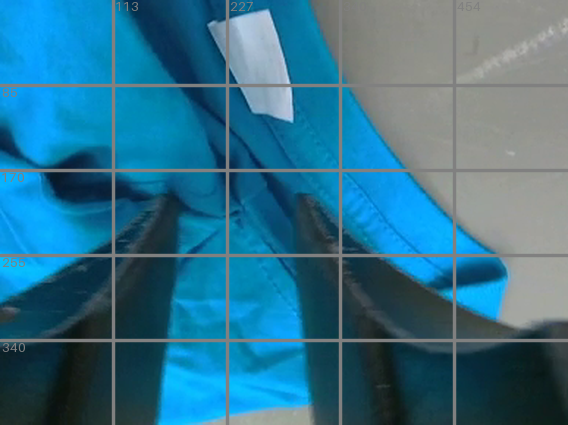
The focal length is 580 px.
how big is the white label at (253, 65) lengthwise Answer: 27 millimeters.
